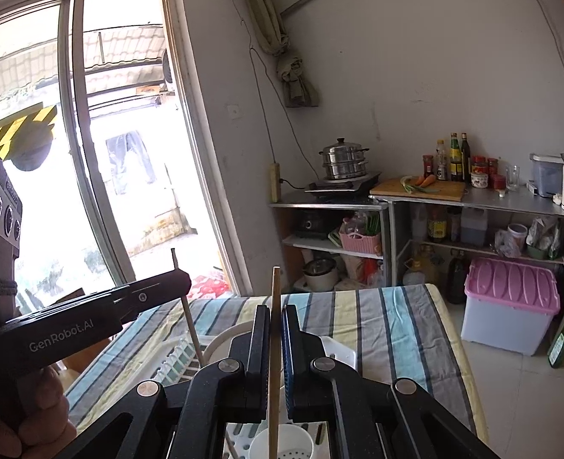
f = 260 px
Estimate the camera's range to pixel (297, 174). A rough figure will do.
about 1.7 m
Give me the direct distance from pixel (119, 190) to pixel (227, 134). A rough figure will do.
about 1.9 m
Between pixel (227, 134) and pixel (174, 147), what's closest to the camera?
pixel (227, 134)
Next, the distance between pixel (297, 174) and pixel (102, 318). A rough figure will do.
about 1.7 m
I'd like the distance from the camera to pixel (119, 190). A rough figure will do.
about 2.5 m
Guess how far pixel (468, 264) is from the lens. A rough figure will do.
about 1.2 m
